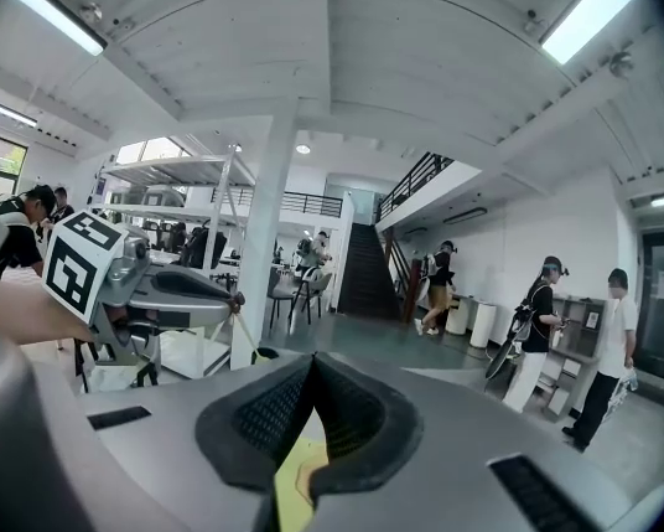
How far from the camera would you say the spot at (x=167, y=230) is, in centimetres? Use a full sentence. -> The distance from the camera to the spot at (x=167, y=230) is 276.9 cm.
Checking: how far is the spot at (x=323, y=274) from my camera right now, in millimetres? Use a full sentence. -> The distance from the camera to the spot at (x=323, y=274) is 2860 mm.
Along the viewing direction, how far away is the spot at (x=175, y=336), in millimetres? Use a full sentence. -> The spot at (x=175, y=336) lies at roughly 1635 mm from the camera.
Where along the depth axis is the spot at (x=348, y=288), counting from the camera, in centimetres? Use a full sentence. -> From the viewpoint of this photo, the spot at (x=348, y=288) is 410.0 cm away.
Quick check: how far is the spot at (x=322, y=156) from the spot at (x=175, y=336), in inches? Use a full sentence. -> The 3D distance between the spot at (x=322, y=156) and the spot at (x=175, y=336) comes to 237.2 in.
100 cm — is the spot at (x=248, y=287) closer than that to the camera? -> No
